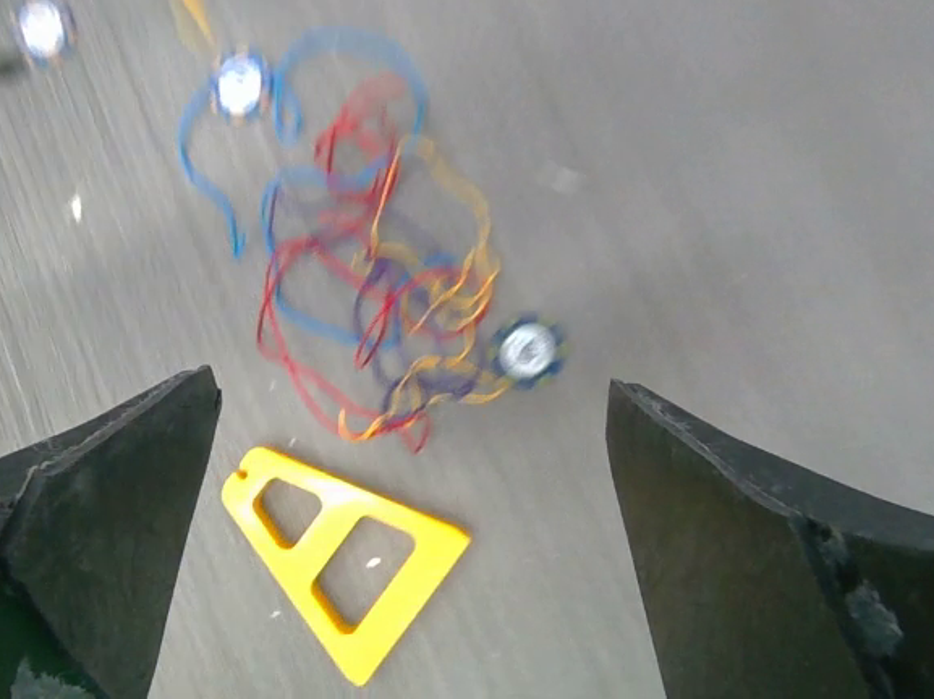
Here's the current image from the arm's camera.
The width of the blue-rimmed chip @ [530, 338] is 4.1 centimetres.
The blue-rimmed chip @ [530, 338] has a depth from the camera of 39.8 centimetres.
